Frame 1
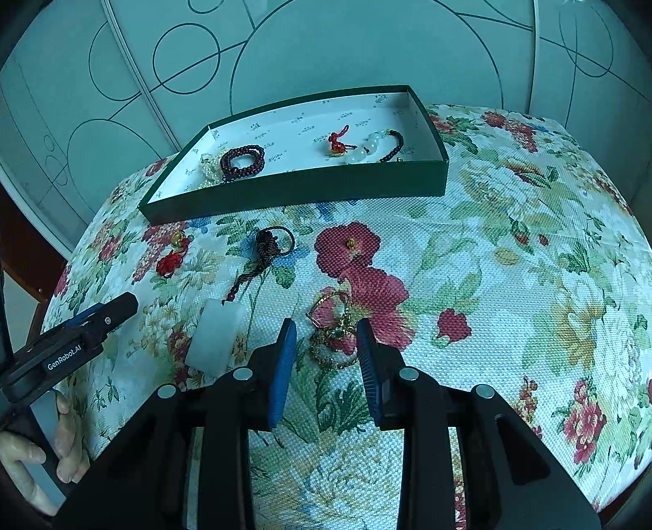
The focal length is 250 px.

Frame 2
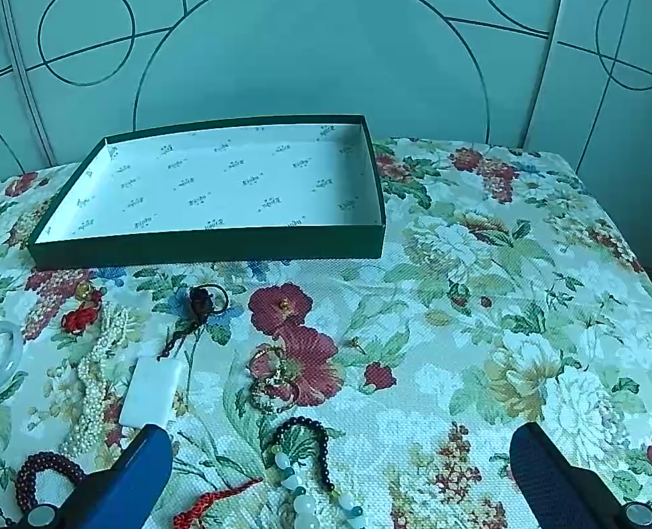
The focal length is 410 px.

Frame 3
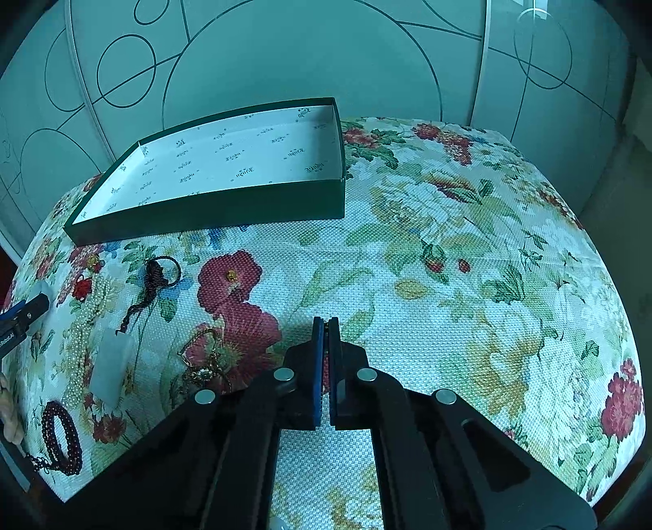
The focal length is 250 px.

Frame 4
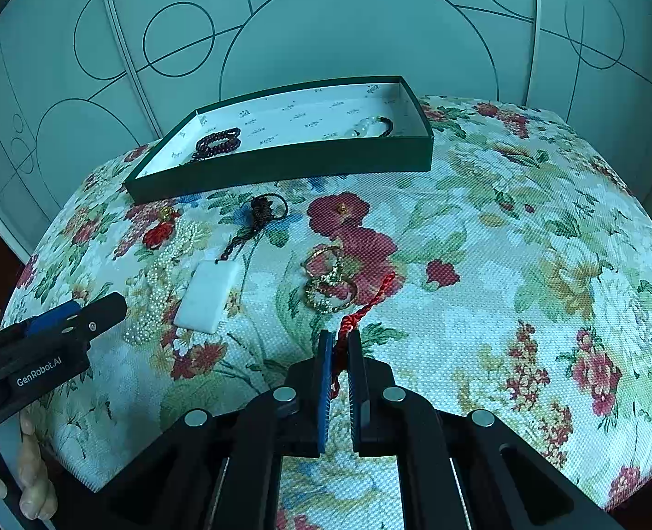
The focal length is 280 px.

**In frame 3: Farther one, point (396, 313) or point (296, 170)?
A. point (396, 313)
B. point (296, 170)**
B. point (296, 170)

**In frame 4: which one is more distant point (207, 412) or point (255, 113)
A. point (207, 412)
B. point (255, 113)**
B. point (255, 113)

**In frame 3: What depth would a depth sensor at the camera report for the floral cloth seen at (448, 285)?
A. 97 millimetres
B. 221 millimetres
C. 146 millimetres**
C. 146 millimetres

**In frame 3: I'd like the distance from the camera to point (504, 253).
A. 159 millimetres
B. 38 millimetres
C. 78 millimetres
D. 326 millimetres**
A. 159 millimetres

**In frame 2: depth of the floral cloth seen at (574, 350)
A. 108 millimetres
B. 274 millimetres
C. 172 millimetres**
B. 274 millimetres

